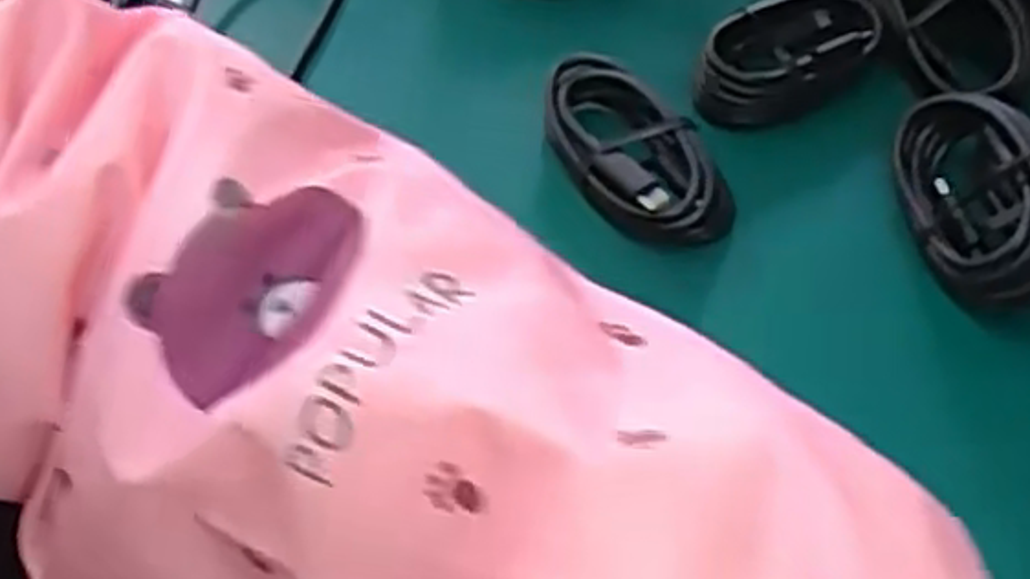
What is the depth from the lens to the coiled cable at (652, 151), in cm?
40.0
